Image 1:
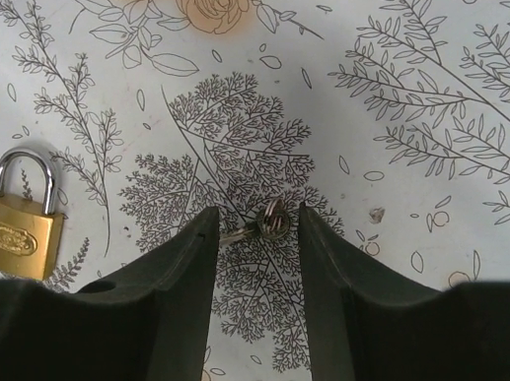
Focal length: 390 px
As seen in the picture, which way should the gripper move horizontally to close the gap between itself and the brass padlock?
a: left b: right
a
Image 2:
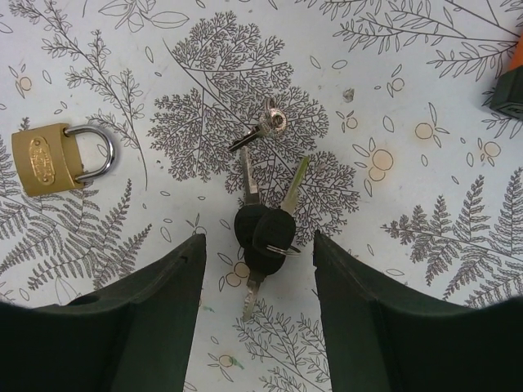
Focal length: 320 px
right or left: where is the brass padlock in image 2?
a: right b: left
b
